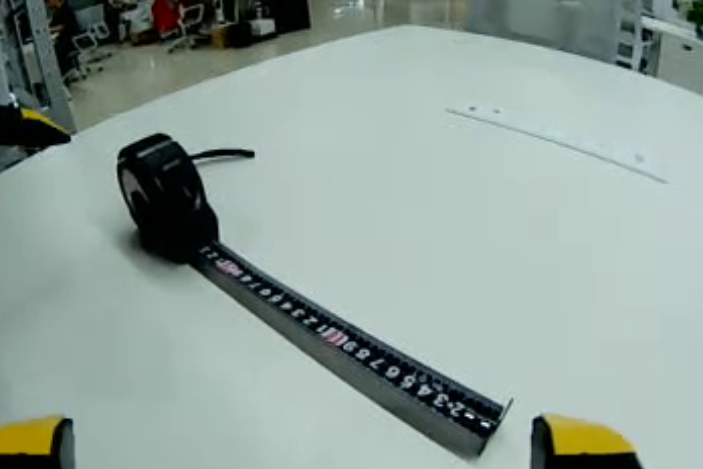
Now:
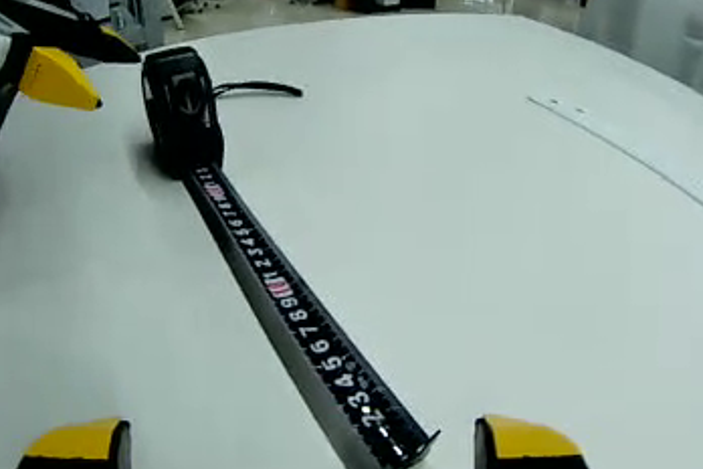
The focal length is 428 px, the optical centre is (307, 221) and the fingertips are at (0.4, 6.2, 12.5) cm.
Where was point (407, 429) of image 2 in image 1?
[485, 407]
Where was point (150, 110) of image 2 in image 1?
[133, 201]
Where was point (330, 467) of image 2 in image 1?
[438, 456]
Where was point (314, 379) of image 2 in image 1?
[401, 398]
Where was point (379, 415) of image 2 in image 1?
[460, 405]
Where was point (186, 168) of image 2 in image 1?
[190, 251]
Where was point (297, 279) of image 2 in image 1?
[347, 326]
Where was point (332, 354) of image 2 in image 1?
[405, 375]
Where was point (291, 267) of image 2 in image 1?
[336, 317]
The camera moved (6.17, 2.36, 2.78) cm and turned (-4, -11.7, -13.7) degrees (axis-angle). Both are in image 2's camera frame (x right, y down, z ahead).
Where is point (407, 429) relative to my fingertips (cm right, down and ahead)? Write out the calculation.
In image 1: (485, 407)
Lens distortion: too large to triangulate
Depth by eye ~ 13.6 cm
Right of the camera ~ 3.5 cm
Down from the camera ~ 7.4 cm
From the fingertips = (right, down, depth) - fingertips = (3.5, 7.4, 13.6) - (0.4, 6.2, 12.5) = (3.1, 1.2, 1.1) cm
Between the fingers? maybe
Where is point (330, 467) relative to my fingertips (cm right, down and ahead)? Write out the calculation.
In image 1: (438, 456)
Lens distortion: too large to triangulate
Depth by eye ~ 14.1 cm
Right of the camera ~ 0.9 cm
Down from the camera ~ 9.2 cm
From the fingertips = (right, down, depth) - fingertips = (0.9, 9.2, 14.1) - (0.4, 6.2, 12.5) = (0.5, 3.0, 1.6) cm
Between the fingers? no
